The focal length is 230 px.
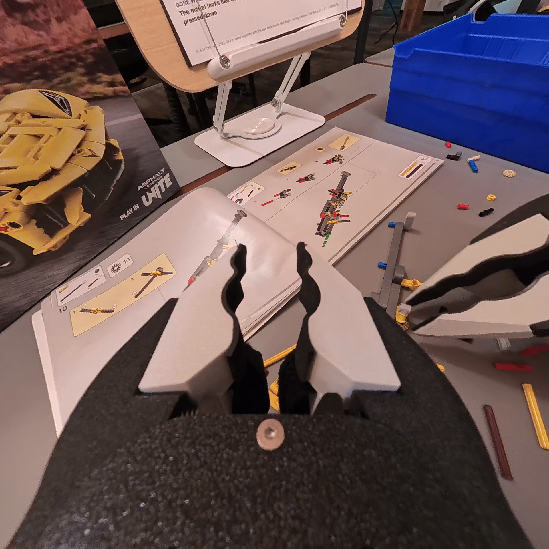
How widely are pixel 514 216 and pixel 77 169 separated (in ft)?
1.309

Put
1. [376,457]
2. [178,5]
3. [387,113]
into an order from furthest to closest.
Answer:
[387,113] > [178,5] > [376,457]

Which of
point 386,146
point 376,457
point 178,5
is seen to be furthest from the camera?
point 386,146

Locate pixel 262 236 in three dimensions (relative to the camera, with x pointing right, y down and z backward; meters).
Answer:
(-0.013, -0.044, -0.265)

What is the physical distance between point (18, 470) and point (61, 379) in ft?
0.208

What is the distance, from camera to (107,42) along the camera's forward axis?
3.633 feet

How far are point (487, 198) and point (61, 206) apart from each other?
0.492 m

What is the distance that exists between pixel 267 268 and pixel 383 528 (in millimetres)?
215

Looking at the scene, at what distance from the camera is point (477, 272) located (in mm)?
169

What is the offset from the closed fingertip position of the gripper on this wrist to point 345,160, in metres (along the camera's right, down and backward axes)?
(0.111, -0.164, -0.206)

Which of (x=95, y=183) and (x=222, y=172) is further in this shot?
(x=222, y=172)

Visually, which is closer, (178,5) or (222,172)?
(178,5)

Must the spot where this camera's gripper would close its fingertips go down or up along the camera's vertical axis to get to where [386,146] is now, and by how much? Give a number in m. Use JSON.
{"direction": "up", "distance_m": 0.191}

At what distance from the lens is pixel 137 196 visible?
12.25 inches

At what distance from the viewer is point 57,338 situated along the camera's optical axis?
236mm

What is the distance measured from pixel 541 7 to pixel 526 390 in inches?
48.19

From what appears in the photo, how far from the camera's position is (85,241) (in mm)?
279

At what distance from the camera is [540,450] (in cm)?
15.0

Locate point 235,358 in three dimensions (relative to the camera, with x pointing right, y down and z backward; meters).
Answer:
(-0.012, 0.027, -0.073)

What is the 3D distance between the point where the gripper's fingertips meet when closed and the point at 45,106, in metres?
0.261

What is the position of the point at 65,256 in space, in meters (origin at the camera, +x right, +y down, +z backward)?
(-0.244, -0.021, -0.269)

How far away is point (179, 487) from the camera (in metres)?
0.043

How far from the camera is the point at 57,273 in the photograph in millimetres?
269

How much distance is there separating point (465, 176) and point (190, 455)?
417mm

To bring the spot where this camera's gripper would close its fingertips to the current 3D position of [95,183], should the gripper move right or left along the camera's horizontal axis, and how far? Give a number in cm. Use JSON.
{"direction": "left", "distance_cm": 20.6}

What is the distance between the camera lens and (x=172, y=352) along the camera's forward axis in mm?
72
